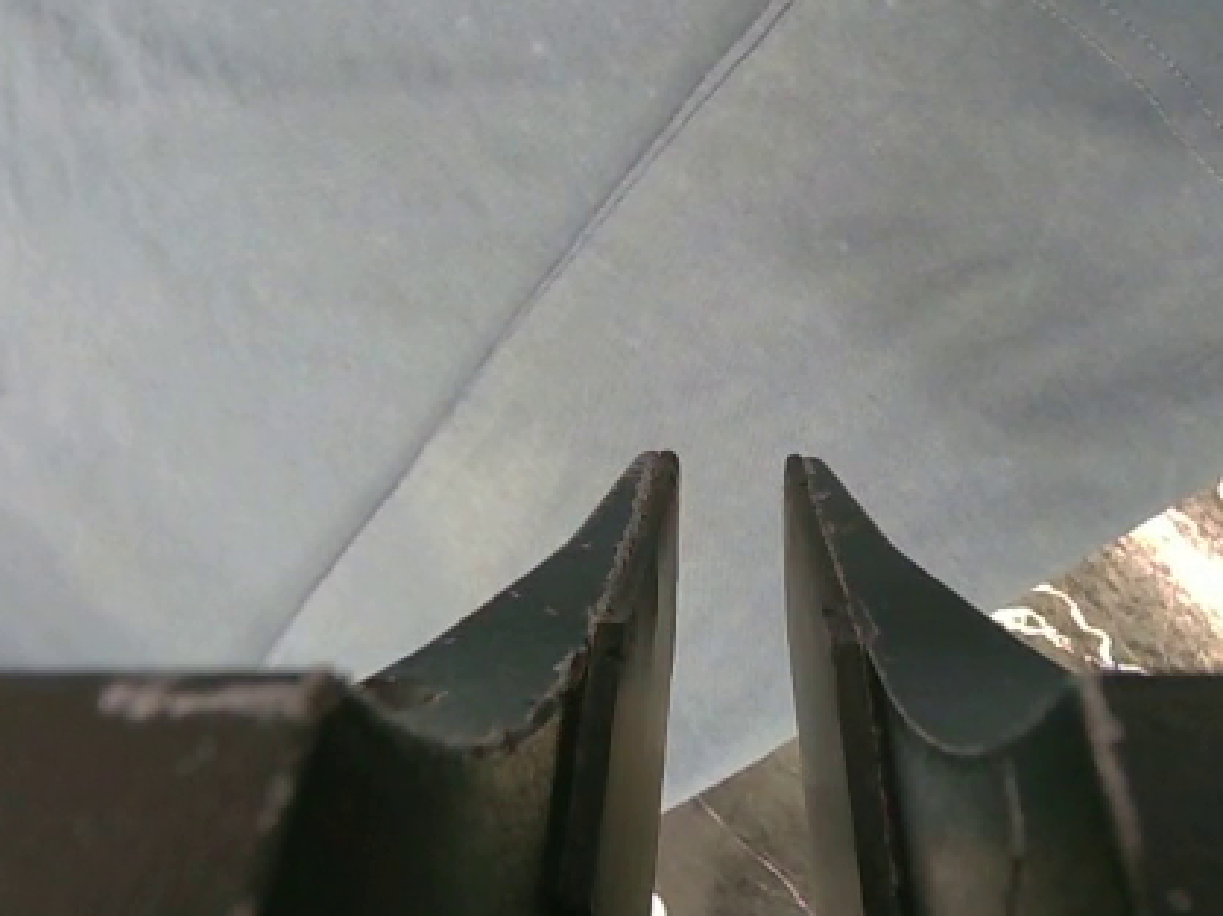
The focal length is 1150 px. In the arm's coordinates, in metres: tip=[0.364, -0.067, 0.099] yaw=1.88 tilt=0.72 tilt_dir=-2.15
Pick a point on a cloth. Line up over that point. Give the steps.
Cloth: at (399, 74)
Spot straight below the gripper: (949, 302)
Gap right in the image ≈ -0.134 m
Gap up in the image ≈ 0.038 m
Image right, in the arm's axes = (cos(yaw), sin(yaw)) = (cos(1.88), sin(1.88)) = (-0.304, 0.953)
Image up, in the arm's axes = (-sin(yaw), cos(yaw)) = (-0.953, -0.304)
Move = gap right · image right + gap up · image up = -0.134 · (-0.304, 0.953) + 0.038 · (-0.953, -0.304) = (0.005, -0.139) m
New position = tip + move = (0.364, -0.067) + (0.005, -0.139) = (0.369, -0.206) m
Distance to move = √(0.005² + (-0.139)²) = 0.139 m
Lined up before the move (within 0.02 m)? 0.139 ≥ 0.02, so no
